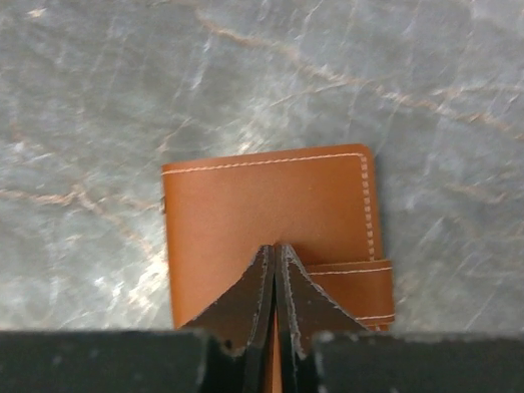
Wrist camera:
| fingertip distance (the brown leather bifold card holder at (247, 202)) | 0.022 m |
